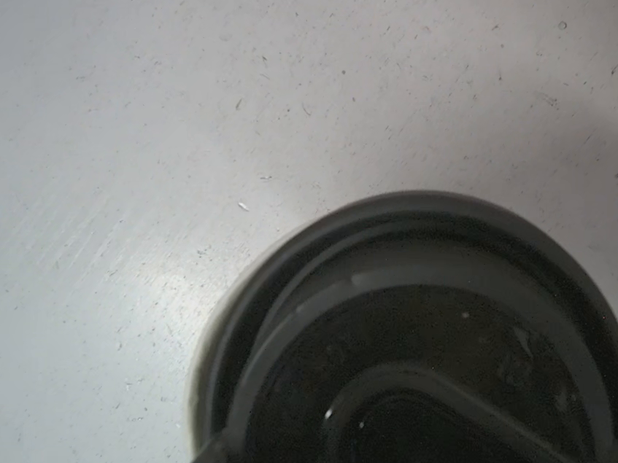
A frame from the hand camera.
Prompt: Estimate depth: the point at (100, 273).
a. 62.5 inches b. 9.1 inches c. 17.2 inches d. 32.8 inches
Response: b.

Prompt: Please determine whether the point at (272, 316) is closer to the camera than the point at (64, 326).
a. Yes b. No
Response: a.

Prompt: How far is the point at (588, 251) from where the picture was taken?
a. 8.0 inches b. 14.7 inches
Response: a.

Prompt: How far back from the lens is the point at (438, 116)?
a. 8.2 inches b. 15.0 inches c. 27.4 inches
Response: a.

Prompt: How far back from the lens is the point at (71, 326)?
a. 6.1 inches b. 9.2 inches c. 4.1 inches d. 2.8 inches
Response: b.

